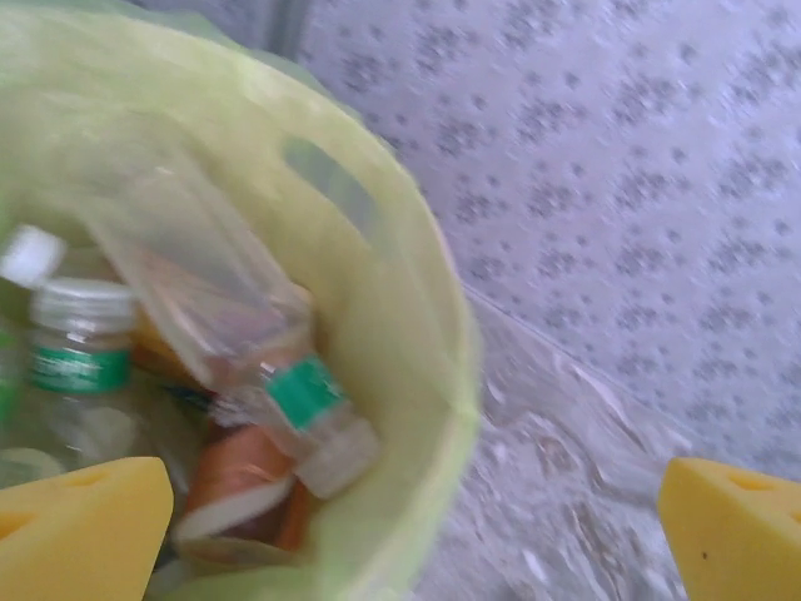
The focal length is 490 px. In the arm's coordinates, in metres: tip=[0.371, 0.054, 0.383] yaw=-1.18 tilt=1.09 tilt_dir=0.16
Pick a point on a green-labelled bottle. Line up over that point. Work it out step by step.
Green-labelled bottle: pixel (294, 401)
Where the gripper would land: (271, 570)
Gap right in the picture ~ -0.005 m (measured in the arm's xy plane; from this camera angle, the point appears right of the landing spot)
Gap up in the picture ~ 0.064 m
Picture right, in the arm's axes = (cos(yaw), sin(yaw)) = (cos(-1.18), sin(-1.18)) = (0.381, -0.925)
Picture up, in the arm's axes = (-sin(yaw), cos(yaw)) = (0.925, 0.381)
Move = gap right * picture right + gap up * picture up = -0.005 * (0.381, -0.925) + 0.064 * (0.925, 0.381) = (0.057, 0.029) m
Goal = tip + move = (0.371, 0.054) + (0.057, 0.029) = (0.428, 0.083) m
Distance to move = sqrt(0.057**2 + 0.029**2) = 0.064 m
Lined up before moving (within 0.02 m)? 0.064 >= 0.02, so no
